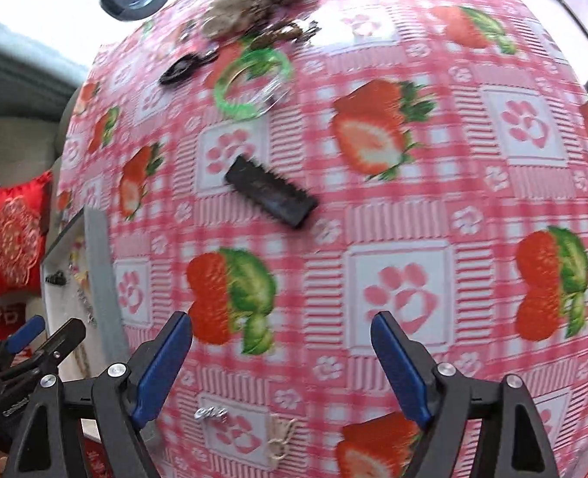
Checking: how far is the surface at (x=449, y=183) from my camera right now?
I'd estimate 156 millimeters.

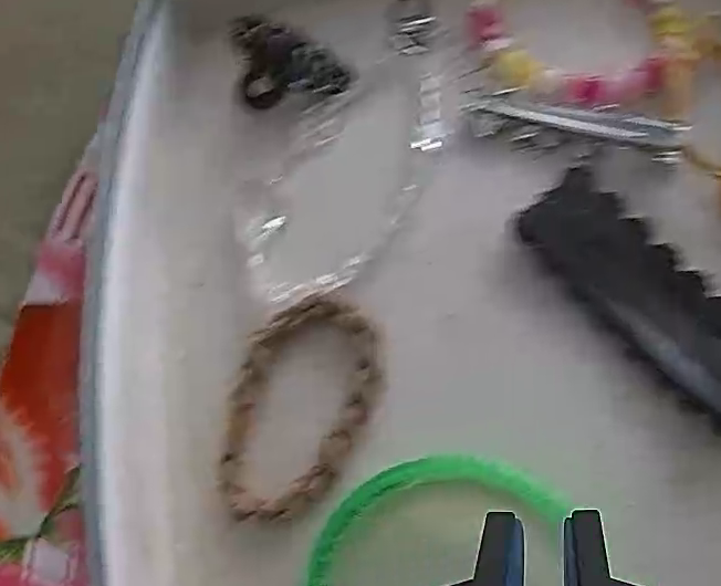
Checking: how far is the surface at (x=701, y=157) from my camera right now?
I'd estimate 162 millimeters.

